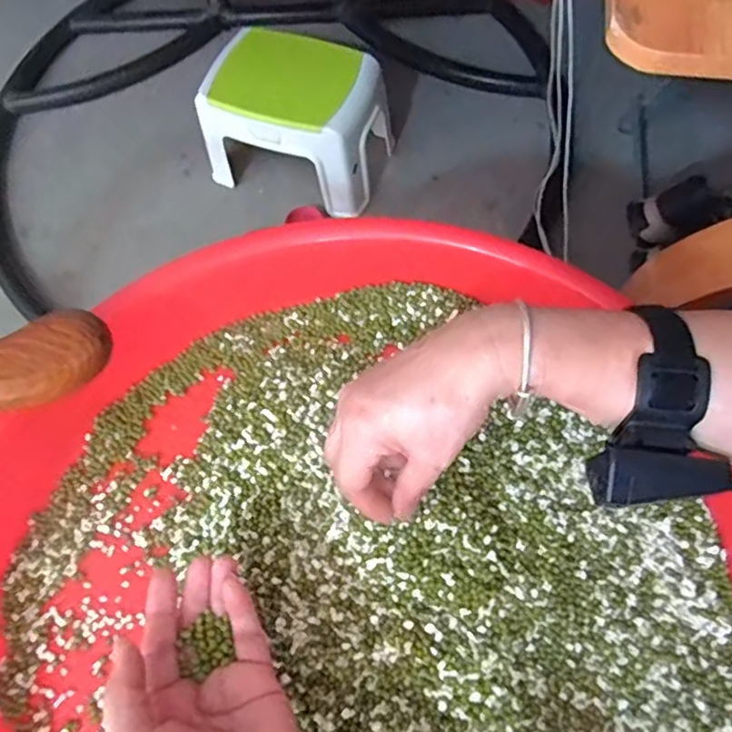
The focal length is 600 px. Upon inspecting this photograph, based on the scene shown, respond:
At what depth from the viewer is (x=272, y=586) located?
38.6cm

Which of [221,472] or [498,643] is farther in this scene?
[221,472]

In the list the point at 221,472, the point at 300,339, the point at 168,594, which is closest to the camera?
the point at 168,594

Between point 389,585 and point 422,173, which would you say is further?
point 422,173

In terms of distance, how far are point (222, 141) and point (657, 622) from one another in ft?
3.255

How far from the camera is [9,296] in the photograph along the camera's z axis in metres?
1.060

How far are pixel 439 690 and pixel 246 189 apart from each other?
1.029 metres

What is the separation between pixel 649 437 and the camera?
33.1cm

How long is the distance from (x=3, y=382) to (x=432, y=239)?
30.0 centimetres

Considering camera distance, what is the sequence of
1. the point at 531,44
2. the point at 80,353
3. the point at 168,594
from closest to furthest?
the point at 168,594, the point at 80,353, the point at 531,44

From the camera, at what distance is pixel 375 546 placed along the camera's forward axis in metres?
0.396

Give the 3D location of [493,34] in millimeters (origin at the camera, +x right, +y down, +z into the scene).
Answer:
(286, -741, 1348)

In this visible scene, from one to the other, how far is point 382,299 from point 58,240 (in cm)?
84.5

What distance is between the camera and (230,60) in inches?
38.51

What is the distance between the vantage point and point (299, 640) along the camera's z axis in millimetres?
369

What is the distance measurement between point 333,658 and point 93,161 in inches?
42.84

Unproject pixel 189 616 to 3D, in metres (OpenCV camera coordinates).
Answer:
(-0.098, 0.138, 0.333)

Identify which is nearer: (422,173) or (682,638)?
(682,638)

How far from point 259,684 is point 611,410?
23.7 cm

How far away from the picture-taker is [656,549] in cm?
38.6

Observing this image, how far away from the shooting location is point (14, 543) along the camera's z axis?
0.418 m

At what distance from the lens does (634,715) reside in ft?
1.140

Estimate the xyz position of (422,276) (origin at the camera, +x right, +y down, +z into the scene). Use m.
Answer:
(0.045, -0.071, 0.476)
